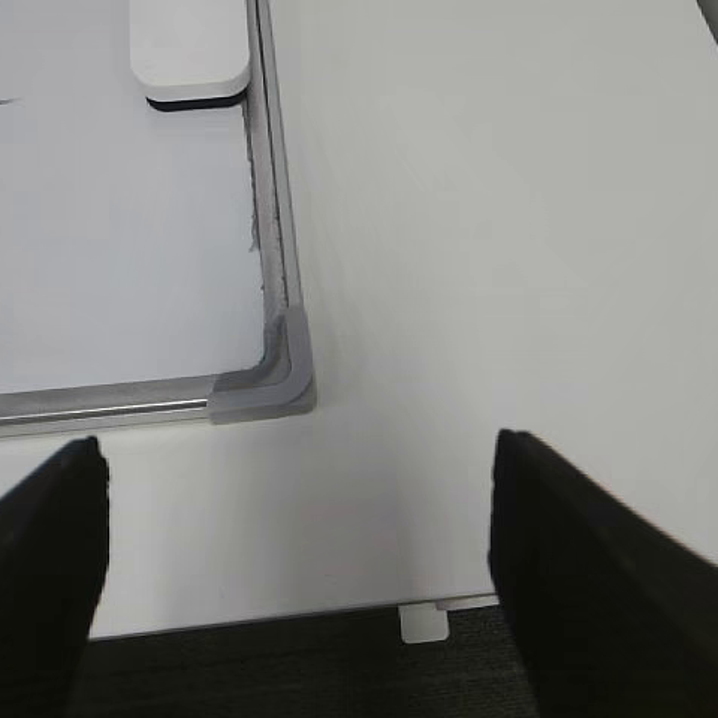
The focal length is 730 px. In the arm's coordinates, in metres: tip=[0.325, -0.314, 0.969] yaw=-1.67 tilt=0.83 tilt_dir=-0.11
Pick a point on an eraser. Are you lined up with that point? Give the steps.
Eraser: at (190, 45)
Going straight down, the gripper lands at: (286, 578)
Error right in the image ~ -0.047 m
Error up in the image ~ 0.262 m
Image right, in the arm's axes = (cos(yaw), sin(yaw)) = (cos(-1.67), sin(-1.67)) = (-0.099, -0.995)
Image up, in the arm's axes = (-sin(yaw), cos(yaw)) = (0.995, -0.099)
Move = error right * image right + error up * image up = -0.047 * (-0.099, -0.995) + 0.262 * (0.995, -0.099) = (0.265, 0.021) m
New position = tip + move = (0.325, -0.314) + (0.265, 0.021) = (0.590, -0.293) m
Distance to move = sqrt(0.265**2 + 0.021**2) = 0.266 m
Lined up (within 0.02 m)? 0.266 >= 0.02, so no
